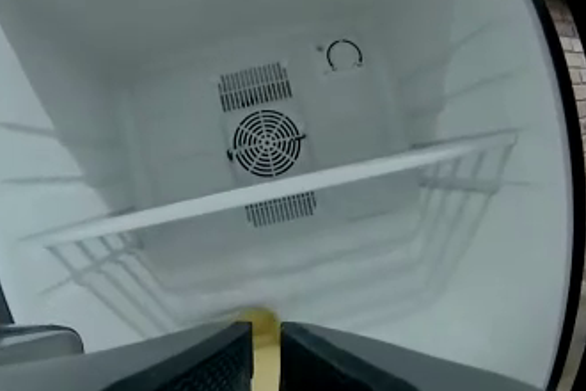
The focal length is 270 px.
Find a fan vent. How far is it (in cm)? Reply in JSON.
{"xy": [269, 139], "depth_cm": 32.2}
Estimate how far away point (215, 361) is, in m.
0.076
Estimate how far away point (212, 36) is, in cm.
29.6
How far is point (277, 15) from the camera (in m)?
0.279
